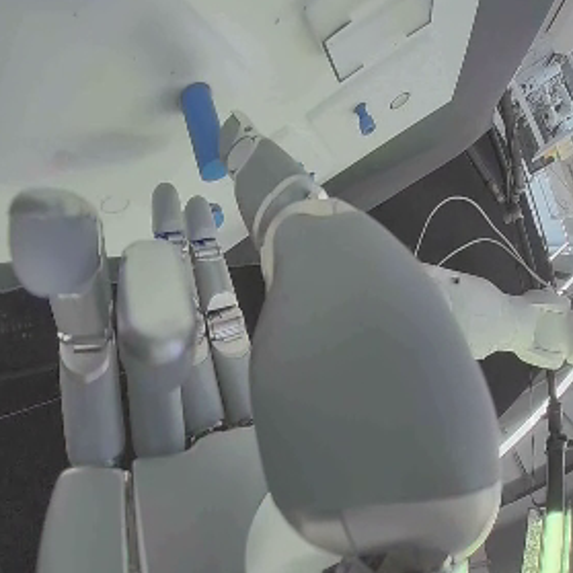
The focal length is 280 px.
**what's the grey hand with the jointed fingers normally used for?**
it's used for gripping and handling objects.

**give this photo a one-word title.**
robotics

**Check whether the small blue peg at (204, 132) lies at a greater depth than the spot at (489, 101). Return JSON.**
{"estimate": false}

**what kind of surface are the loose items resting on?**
a white tabletop

